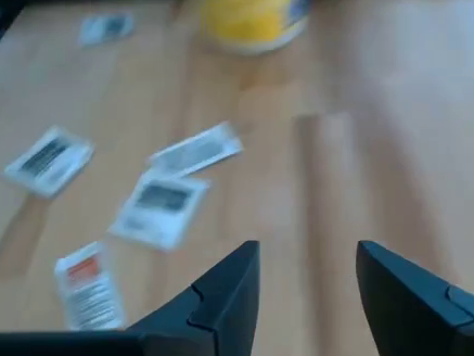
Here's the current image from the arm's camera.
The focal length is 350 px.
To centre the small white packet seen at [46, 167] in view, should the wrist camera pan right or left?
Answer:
left
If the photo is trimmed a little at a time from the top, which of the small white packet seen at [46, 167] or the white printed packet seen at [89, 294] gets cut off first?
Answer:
the small white packet
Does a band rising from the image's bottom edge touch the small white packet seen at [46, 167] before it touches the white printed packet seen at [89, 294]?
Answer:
no
